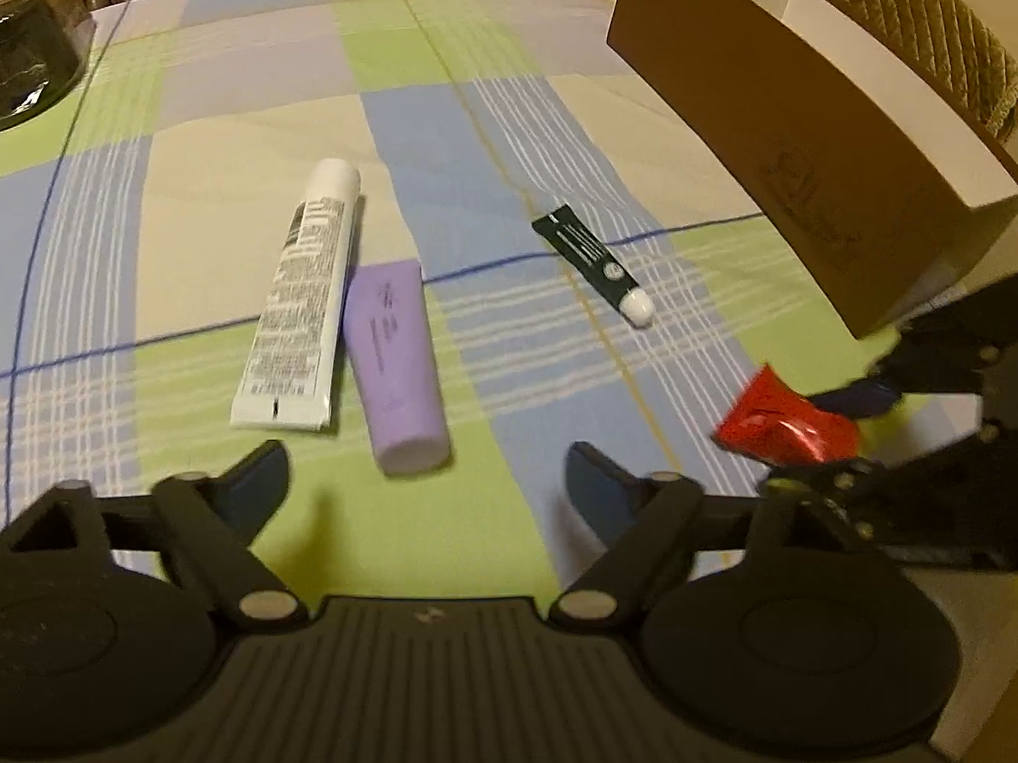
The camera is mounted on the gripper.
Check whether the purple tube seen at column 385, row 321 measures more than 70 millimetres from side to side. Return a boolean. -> false
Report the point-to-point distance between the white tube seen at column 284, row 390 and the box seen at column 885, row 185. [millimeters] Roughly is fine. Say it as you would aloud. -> three hundred twenty-seven millimetres
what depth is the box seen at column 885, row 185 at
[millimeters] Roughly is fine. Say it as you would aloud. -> two hundred seventeen millimetres
